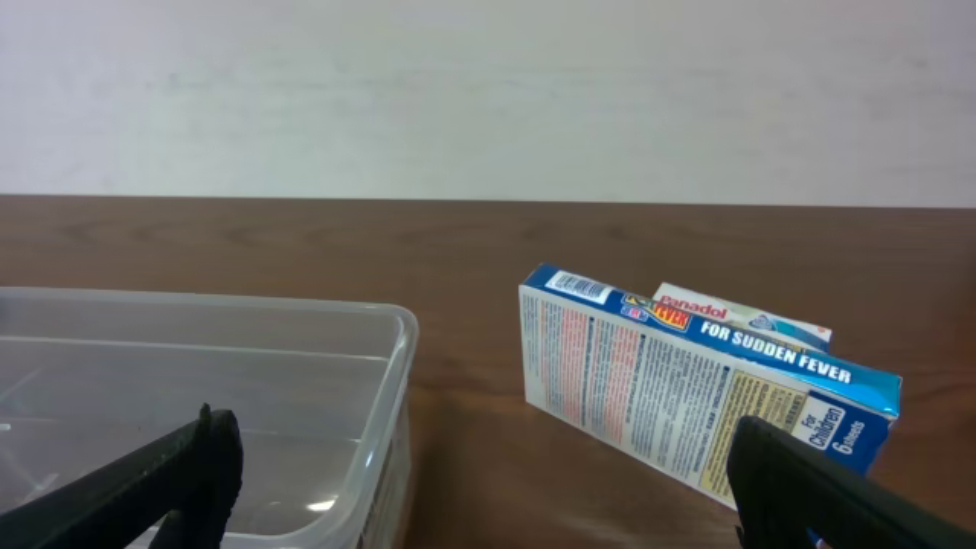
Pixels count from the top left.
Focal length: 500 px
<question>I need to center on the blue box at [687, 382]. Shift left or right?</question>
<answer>right</answer>
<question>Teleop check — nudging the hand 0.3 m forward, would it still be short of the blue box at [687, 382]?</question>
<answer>Nope</answer>
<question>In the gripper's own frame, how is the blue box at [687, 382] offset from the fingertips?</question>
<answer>Right: 0.096 m, down: 0.074 m, forward: 0.122 m</answer>
